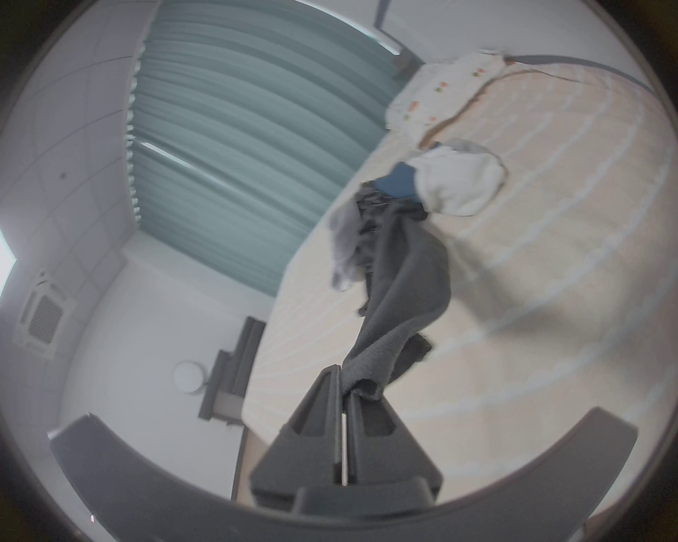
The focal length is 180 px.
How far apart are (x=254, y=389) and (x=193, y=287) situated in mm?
2209

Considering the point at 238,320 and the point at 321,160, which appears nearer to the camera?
the point at 321,160

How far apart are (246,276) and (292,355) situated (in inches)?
93.09

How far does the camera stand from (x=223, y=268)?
255.7cm

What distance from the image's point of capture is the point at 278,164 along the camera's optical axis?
140.7 cm

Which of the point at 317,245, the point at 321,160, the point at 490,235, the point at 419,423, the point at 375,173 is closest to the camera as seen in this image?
the point at 419,423

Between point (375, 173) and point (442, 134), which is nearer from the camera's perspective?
point (442, 134)

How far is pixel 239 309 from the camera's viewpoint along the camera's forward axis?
260.9cm

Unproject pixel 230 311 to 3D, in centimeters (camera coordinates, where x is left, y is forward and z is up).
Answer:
(169.5, 259.2, -62.6)

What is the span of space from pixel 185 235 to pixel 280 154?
188.1cm

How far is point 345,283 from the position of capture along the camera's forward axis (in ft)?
1.719

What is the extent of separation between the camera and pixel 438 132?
1.351 ft

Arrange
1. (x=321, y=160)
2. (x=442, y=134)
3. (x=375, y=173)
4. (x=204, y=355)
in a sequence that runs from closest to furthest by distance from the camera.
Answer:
(x=442, y=134), (x=375, y=173), (x=321, y=160), (x=204, y=355)

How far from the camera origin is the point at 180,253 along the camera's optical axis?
2350 mm

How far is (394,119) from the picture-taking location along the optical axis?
0.653 meters

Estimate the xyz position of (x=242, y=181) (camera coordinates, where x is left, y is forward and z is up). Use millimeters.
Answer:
(920, 1519, 867)

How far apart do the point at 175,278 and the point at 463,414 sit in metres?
3.276

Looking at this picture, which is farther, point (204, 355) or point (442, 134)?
point (204, 355)

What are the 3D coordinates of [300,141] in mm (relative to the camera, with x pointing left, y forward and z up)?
(303, 1250, 1038)

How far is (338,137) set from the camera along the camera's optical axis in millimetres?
1218

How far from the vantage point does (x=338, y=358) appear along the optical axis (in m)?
0.403

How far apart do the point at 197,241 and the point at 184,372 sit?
1.890 metres

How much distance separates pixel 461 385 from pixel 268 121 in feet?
5.790
